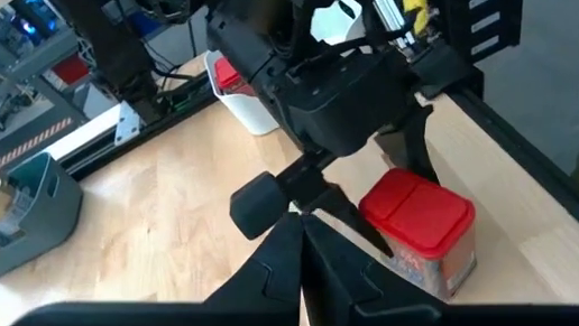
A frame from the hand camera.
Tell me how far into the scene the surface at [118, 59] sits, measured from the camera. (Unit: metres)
approx. 0.494 m
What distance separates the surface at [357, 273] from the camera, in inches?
approx. 2.7 in
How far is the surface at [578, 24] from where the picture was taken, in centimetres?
approx. 133.5 cm
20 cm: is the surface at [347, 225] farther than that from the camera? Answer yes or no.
yes
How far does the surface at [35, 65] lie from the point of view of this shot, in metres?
approx. 1.940 m
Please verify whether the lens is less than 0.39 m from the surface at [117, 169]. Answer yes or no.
no
